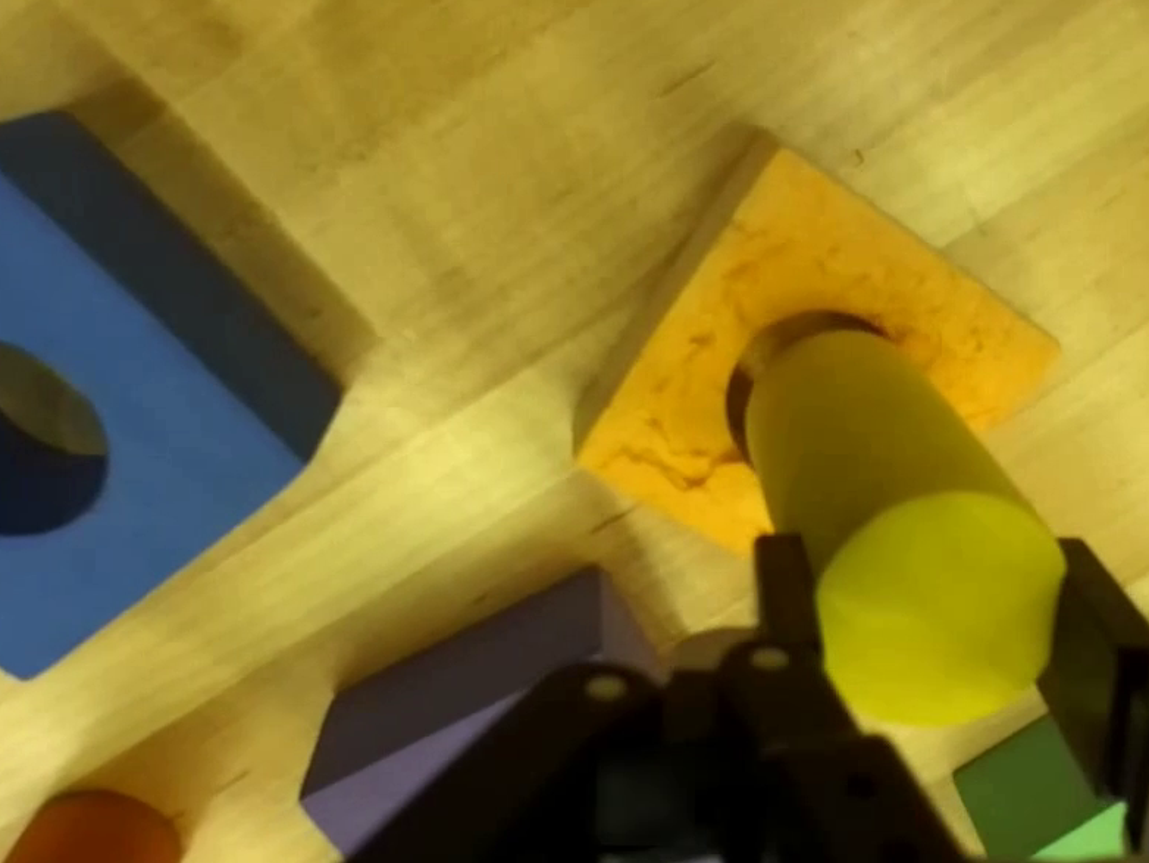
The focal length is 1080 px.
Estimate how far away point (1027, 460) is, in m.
0.255
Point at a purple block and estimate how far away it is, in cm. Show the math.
Position in the image: (488, 681)
Endpoints: (301, 800), (628, 608)
Size in the image = √((628 − 301)² + (800 − 608)²) = 379 px
Physical size ≈ 8.0 cm
Depth = focal length × physical size ÷ size in the image = 1080 × 8.0 ÷ 379 = 22.8 cm
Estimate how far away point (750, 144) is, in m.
0.216
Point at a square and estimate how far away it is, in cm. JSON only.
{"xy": [804, 247], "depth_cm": 20.5}
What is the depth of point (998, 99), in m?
0.218
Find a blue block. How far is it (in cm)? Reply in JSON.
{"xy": [131, 403], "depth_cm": 18.7}
